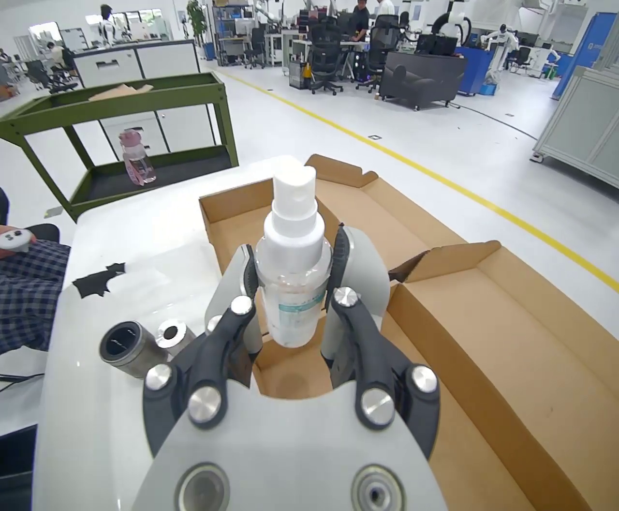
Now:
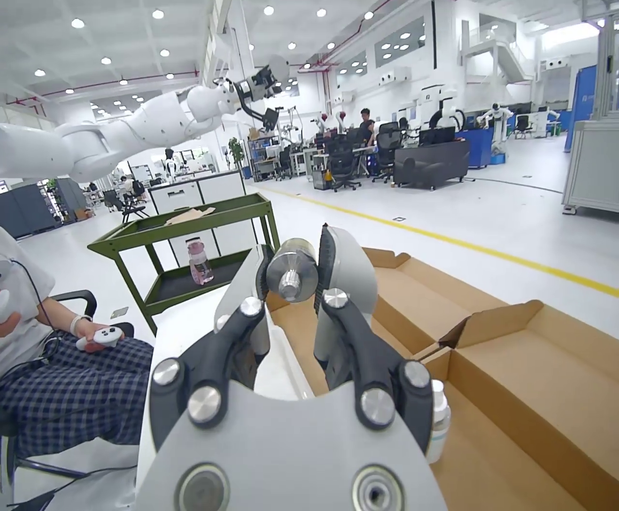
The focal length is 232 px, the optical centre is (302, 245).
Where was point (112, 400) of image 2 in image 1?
[28, 310]
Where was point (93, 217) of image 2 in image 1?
[16, 96]
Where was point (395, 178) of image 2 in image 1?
[381, 88]
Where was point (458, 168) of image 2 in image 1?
[448, 89]
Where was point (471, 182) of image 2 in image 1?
[456, 109]
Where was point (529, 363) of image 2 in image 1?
[473, 305]
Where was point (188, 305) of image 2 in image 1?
[113, 207]
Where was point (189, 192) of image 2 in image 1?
[124, 64]
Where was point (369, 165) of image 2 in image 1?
[356, 67]
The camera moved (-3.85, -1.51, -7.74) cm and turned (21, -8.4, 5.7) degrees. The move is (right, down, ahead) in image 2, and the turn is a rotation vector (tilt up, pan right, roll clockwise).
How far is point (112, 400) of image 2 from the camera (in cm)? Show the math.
In image 1: (28, 310)
Lens distortion: too large to triangulate
Estimated depth ≈ 49.9 cm
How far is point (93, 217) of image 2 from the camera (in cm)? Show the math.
In image 1: (16, 96)
Lens distortion: too large to triangulate
Estimated depth ≈ 529.5 cm
